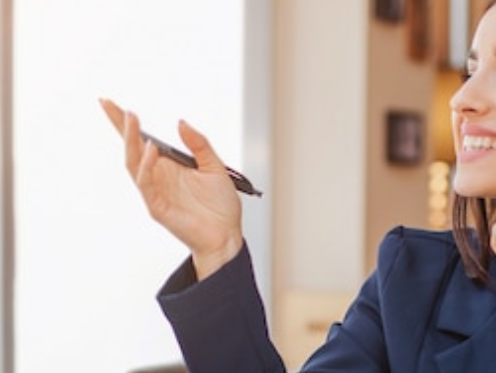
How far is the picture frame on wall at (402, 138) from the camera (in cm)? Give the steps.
Opposite edges: (405, 110), (405, 167)
Actual size ≈ 25.0 cm
Size in pixels = 167 - 110 = 57 px
Focal length ≈ 1200 px
Distance from the camera = focal length * actual size / size in pixels = 1200 * 25.0 / 57 = 526.3 cm
